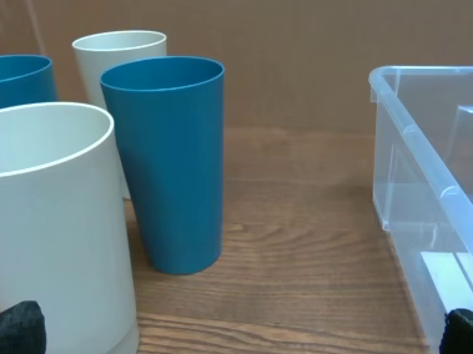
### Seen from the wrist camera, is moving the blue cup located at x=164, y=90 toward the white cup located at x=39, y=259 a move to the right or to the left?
left

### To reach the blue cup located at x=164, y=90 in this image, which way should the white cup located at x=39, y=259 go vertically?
up

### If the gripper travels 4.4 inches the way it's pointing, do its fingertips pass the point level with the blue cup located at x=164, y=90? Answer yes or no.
No.

